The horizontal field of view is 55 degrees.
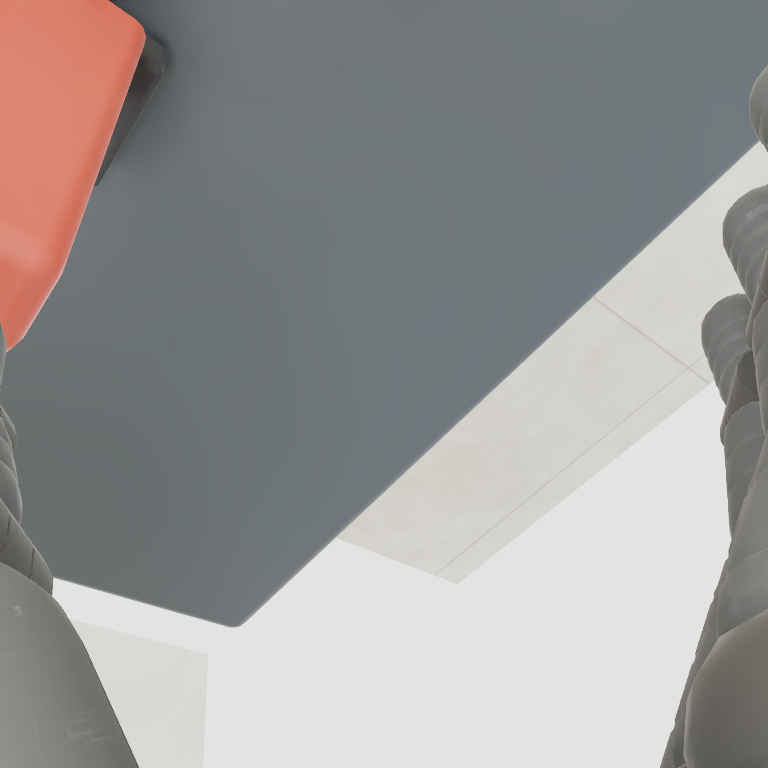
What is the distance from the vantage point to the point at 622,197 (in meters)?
0.63

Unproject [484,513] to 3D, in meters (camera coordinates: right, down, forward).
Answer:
(0.296, 0.381, 2.164)

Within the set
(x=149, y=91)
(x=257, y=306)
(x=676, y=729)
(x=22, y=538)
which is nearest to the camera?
(x=676, y=729)

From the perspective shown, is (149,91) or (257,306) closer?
(149,91)

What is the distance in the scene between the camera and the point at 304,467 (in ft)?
2.57

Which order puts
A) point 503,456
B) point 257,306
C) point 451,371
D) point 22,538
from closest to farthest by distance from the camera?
point 22,538 < point 257,306 < point 451,371 < point 503,456

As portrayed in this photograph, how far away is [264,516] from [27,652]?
76.7 cm

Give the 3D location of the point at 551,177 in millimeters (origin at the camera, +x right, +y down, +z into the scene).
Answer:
(138, -170, 604)

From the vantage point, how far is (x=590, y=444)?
6.671 ft

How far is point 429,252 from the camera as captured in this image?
0.63m

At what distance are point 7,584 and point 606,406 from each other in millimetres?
1968

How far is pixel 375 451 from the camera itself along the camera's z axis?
78.3 centimetres

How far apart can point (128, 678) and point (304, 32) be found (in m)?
2.16

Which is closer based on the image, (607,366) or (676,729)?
(676,729)

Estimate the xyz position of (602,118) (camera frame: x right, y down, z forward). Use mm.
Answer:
(172, -209, 578)

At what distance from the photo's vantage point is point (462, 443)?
1.96 m

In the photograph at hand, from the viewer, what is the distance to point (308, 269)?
0.63 meters

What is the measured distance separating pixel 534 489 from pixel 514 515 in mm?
118

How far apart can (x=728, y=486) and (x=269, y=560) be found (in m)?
0.81

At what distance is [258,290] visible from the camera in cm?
63.4

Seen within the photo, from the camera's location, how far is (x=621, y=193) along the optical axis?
2.044 ft

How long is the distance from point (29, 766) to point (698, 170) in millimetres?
665

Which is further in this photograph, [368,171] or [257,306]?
[257,306]
